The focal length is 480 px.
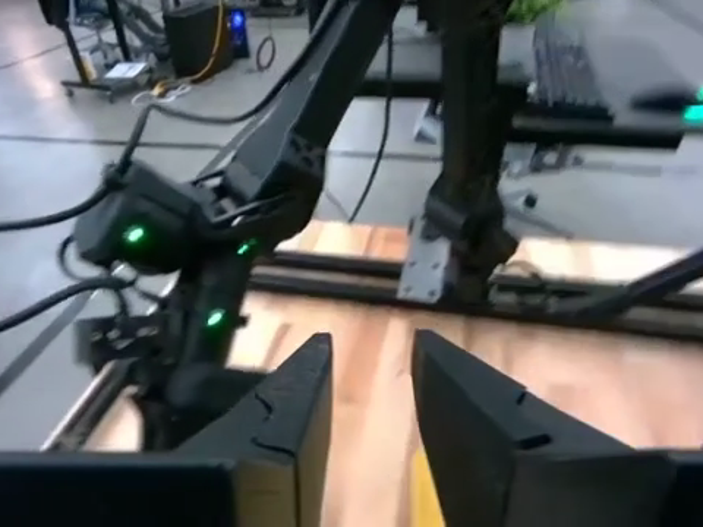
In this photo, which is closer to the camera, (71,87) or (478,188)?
(478,188)

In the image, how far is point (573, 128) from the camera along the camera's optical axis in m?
0.89

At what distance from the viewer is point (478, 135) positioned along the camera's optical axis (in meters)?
0.45

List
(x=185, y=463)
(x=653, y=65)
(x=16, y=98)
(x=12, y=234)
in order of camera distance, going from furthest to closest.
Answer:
(x=16, y=98) → (x=12, y=234) → (x=653, y=65) → (x=185, y=463)

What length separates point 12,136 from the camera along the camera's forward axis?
10.503 ft

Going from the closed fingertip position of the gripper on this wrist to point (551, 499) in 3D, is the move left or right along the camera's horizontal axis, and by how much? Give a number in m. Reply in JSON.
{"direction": "right", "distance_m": 0.017}

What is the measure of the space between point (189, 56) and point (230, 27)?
0.56m

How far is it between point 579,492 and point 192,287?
31.7 centimetres

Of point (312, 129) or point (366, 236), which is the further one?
point (366, 236)

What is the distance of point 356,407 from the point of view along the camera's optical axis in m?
0.49

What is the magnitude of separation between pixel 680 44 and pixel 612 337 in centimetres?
487.0

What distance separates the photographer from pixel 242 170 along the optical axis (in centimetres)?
35.5

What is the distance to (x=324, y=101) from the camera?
346 mm

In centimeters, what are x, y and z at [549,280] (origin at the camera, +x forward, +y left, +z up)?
(60.8, -24.9, -2.1)

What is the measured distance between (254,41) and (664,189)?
155.83 inches

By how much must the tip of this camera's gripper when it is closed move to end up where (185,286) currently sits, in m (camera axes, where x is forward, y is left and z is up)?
(0.226, 0.125, 0.004)

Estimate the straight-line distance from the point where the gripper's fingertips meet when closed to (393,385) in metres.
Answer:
0.42

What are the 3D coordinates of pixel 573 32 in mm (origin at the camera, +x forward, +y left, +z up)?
(1196, -547, 570)

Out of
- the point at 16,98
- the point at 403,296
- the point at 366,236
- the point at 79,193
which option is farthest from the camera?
the point at 16,98

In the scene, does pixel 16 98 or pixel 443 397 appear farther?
pixel 16 98

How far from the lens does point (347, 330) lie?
1.893ft

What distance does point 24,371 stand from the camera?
1.62 metres

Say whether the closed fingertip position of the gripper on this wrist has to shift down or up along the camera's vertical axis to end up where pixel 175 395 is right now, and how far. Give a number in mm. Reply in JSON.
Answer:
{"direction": "down", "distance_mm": 61}

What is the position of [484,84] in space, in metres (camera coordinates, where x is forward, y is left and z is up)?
(0.416, -0.114, 0.155)

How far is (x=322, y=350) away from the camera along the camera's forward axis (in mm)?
94

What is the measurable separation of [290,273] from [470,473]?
59.1 cm

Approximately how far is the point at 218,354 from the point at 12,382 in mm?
1704
